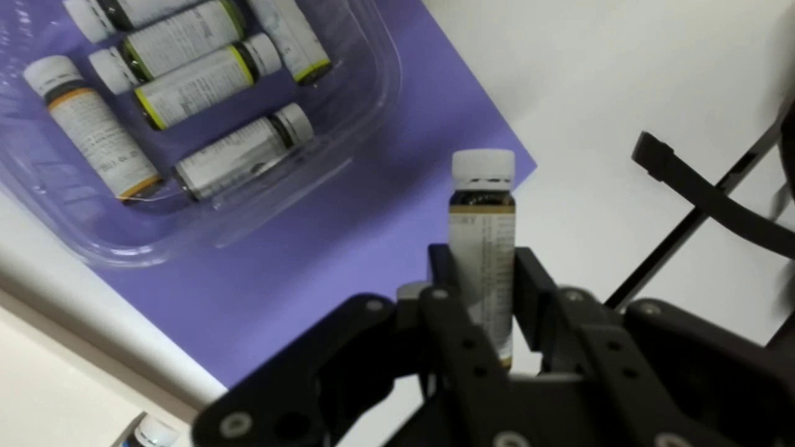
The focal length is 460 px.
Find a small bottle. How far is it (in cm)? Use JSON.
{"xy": [81, 112], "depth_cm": 22.6}
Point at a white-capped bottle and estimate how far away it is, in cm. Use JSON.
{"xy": [238, 157], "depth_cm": 25.1}
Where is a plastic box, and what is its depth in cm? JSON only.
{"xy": [117, 234], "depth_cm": 25.5}
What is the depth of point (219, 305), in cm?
27.6
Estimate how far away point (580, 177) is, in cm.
36.0
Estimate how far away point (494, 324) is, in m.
0.158
